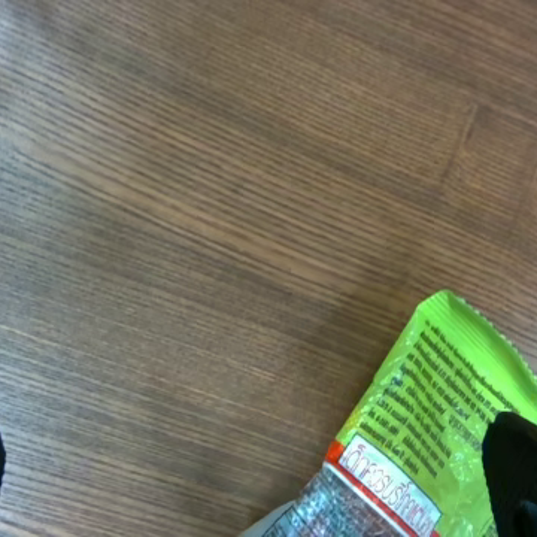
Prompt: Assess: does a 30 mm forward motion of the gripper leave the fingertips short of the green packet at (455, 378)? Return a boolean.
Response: true

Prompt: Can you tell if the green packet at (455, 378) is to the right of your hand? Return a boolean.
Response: true

